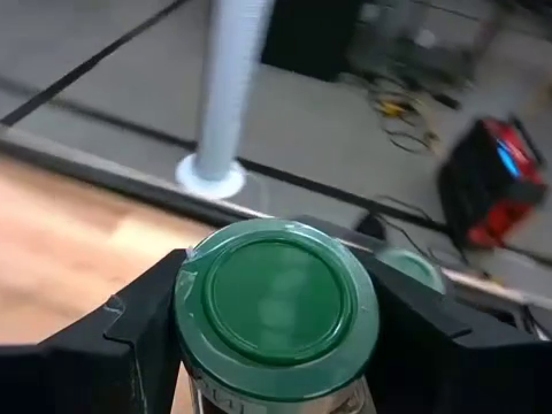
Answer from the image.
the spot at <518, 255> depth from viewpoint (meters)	1.79
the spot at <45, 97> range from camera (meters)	1.80
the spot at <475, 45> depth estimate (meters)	3.29
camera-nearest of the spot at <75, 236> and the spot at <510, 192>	spot at <75, 236>
